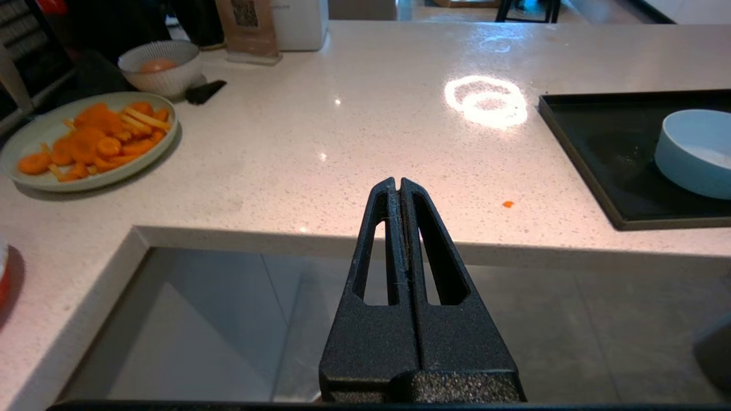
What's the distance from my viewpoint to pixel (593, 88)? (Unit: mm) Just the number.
569
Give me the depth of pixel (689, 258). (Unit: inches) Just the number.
13.9
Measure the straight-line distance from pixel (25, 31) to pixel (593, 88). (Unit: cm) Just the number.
79.5
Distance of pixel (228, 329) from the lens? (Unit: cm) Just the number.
66.0
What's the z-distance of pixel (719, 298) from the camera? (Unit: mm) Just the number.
1193
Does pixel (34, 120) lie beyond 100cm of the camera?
No.
